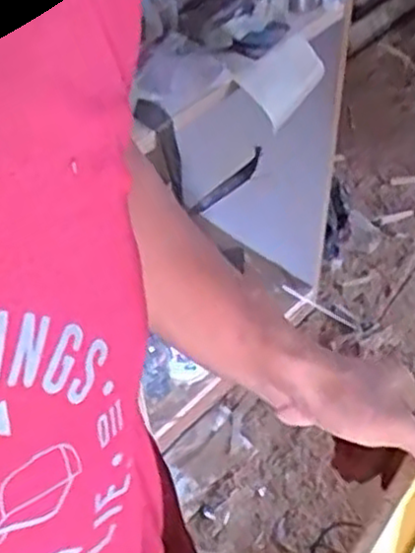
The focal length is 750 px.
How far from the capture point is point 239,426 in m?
1.711

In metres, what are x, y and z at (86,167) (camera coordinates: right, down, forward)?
(-0.045, -0.041, 0.294)

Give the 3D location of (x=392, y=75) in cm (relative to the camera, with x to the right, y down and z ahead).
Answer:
(68.5, -73.5, 281.4)

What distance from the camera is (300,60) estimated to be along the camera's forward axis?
4.304 ft

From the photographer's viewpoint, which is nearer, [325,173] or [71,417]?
[71,417]

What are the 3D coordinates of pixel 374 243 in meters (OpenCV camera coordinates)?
(0.474, -0.091, 2.124)

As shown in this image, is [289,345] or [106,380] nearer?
[106,380]

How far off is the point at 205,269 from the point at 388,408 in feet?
0.520

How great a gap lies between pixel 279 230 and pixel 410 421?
111.2 centimetres

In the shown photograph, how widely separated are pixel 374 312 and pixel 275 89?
2.768 feet

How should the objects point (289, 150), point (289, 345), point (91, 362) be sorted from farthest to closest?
point (289, 150) → point (289, 345) → point (91, 362)

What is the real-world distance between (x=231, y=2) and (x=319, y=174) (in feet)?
1.645

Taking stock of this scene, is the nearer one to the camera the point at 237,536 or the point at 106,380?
the point at 106,380

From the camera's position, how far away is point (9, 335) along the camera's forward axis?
271 millimetres

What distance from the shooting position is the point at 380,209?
2.304 meters

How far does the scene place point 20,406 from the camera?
0.924 ft

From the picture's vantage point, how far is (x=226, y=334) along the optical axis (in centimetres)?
51.8

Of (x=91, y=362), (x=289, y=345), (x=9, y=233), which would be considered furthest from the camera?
(x=289, y=345)

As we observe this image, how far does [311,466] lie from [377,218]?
34.33 inches

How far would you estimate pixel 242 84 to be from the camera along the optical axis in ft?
4.035

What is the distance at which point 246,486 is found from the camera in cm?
162.1

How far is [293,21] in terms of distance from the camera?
1.297m

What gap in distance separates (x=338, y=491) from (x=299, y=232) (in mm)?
566
